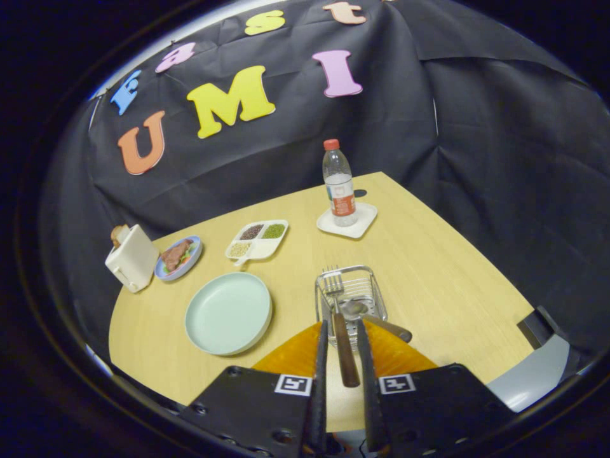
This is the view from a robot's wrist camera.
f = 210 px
Of the spot at (x=274, y=261) and the spot at (x=310, y=348), the one farther from the camera is the spot at (x=274, y=261).
Of the spot at (x=349, y=272) and the spot at (x=296, y=262), the one farther from the camera is the spot at (x=296, y=262).
Of the spot at (x=337, y=372) and the spot at (x=307, y=196), the one farther from the camera is the spot at (x=307, y=196).
The actual distance between the spot at (x=307, y=196) and the spot at (x=296, y=262) is close to 14.6 inches.
The distance between the lens and the spot at (x=391, y=123) is 29.3 inches.
The spot at (x=337, y=372) and the spot at (x=391, y=123) are 39.4 inches apart.
Measured in 3D, the distance from the spot at (x=274, y=261) to the spot at (x=310, y=348) is 14.6 inches.
